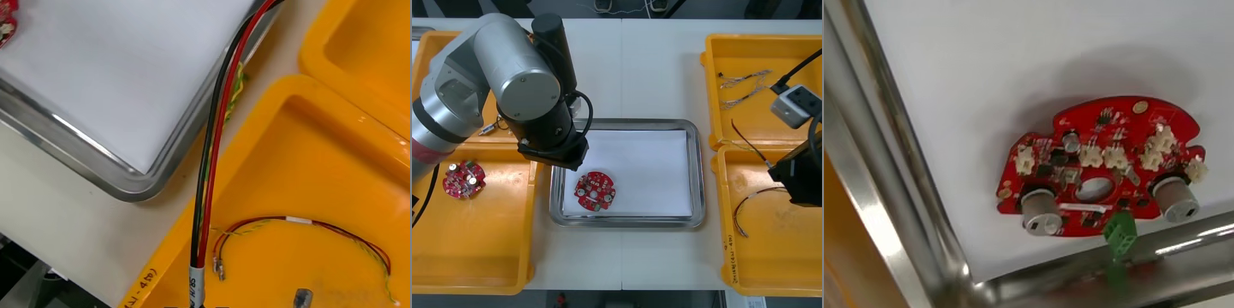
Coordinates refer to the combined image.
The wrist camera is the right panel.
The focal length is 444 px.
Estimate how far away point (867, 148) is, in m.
0.162
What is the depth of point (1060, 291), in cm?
23.4
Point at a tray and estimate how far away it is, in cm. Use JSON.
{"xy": [843, 141], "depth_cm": 15.2}
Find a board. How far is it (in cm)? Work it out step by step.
Position in the image: (1103, 169)
Edges: (998, 184), (1204, 149)
Apparent size = √((1204 - 998)² + (184 - 149)²) = 209 px
True size ≈ 9.2 cm
Depth = focal length · true size / apparent size = 444 · 9.2 / 209 = 19.5 cm
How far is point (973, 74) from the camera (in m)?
0.175
